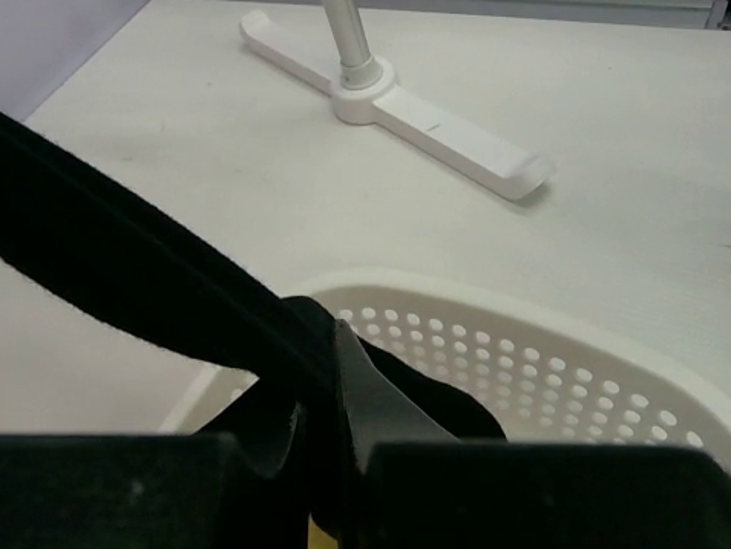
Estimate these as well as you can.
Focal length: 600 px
Which of these is closer to the viewer: the bench @ <612, 92> or the black sock @ <43, 238>?
(A) the black sock
(B) the bench
Answer: (A)
Does the white perforated basket @ <580, 353> lie farther from the camera than point <227, 321>?
(A) Yes
(B) No
Answer: (A)
Which is at less depth: point <730, 370> or point <351, 232>?
(A) point <351, 232>
(B) point <730, 370>
Answer: (B)
How far away from the viewer does point <630, 247> sit?
(A) 0.203 meters
(B) 0.374 meters
Answer: (B)
Any idea how far the bench @ <612, 92> is from the black sock @ <43, 238>?
(A) 0.876 meters
(B) 0.452 meters
(C) 1.699 meters
Answer: (B)
Estimate the camera's range to point <492, 131>.
(A) 0.460 meters
(B) 0.678 meters
Answer: (A)
What's the depth to point <262, 431>?
(A) 0.041 meters
(B) 0.080 meters
(C) 0.021 meters
(D) 0.011 meters
Answer: (B)
Give me the depth of point <432, 436>.
(A) 0.045 meters
(B) 0.079 meters
(C) 0.140 meters
(D) 0.025 meters
Answer: (B)
